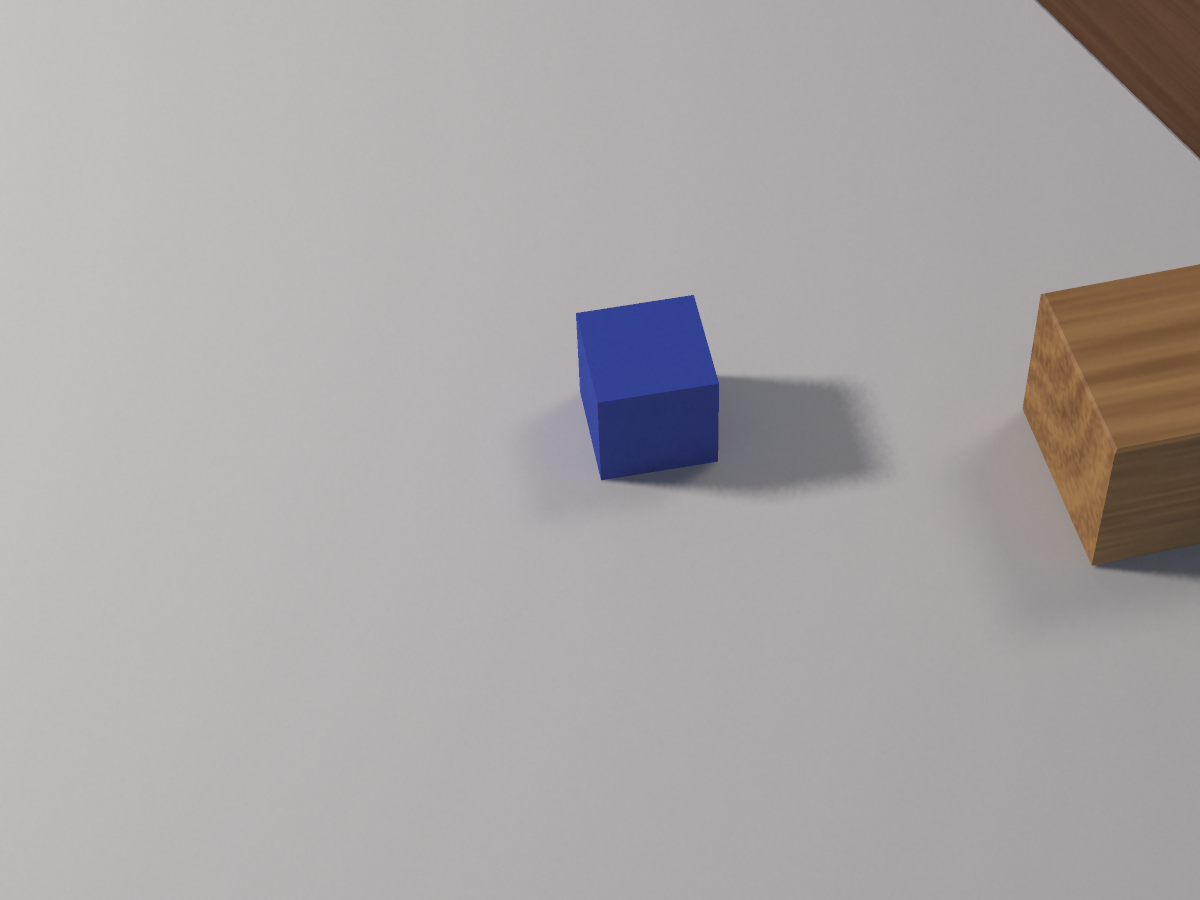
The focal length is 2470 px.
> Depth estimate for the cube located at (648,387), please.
40.5 cm
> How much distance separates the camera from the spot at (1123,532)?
39.9 cm
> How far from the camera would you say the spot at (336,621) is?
40.2 cm
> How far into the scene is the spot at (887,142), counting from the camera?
46.9 cm
